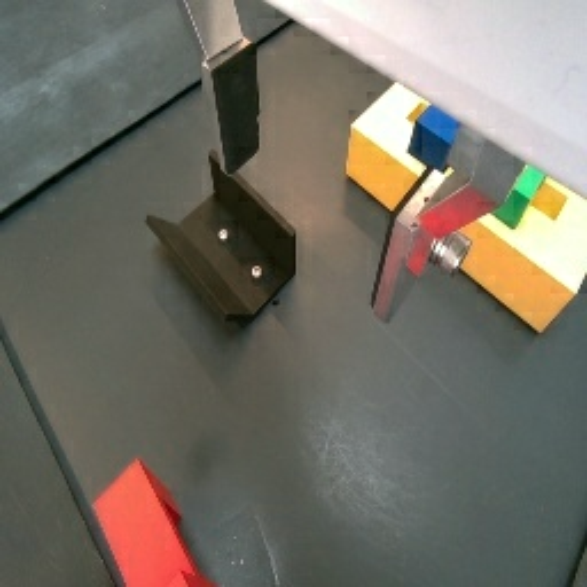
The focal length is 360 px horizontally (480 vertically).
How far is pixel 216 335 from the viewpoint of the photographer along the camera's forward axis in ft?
1.099

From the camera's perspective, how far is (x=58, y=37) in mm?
415

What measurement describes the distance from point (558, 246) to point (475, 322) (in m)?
0.081

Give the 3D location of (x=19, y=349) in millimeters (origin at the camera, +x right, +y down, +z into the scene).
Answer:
(-250, 40, 331)

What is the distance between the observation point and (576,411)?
0.983 feet

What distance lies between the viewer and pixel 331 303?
13.71 inches

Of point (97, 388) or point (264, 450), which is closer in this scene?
point (264, 450)

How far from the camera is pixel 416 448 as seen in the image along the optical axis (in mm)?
289

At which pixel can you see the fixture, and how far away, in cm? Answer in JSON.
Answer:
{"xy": [232, 251], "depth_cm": 36.8}

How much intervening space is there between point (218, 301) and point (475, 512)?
0.779ft

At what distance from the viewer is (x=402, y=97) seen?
0.399 meters

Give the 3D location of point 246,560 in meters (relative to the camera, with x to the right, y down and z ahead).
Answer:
(-0.029, 0.145, 0.257)

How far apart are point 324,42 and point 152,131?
0.280 m

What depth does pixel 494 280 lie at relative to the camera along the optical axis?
0.336m

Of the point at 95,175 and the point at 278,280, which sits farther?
the point at 95,175

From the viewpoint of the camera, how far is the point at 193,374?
319 millimetres

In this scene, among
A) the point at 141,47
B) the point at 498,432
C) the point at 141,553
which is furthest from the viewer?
the point at 141,47

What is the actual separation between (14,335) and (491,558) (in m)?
0.430
